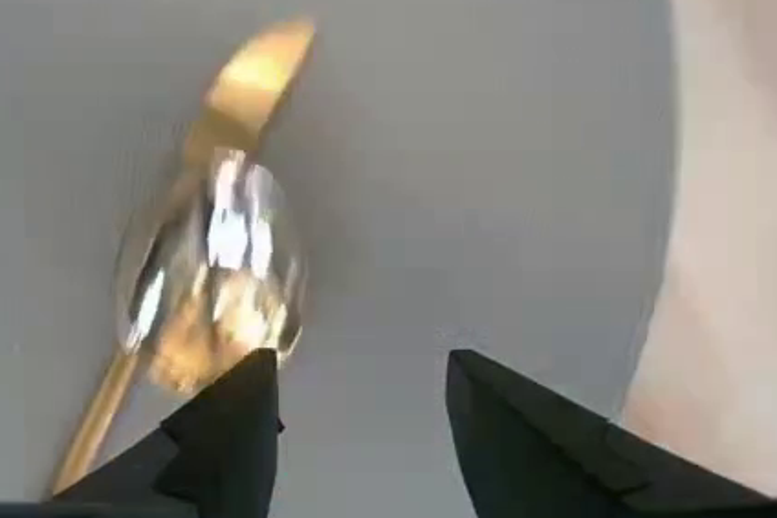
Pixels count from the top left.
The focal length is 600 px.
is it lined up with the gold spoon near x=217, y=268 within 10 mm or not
no
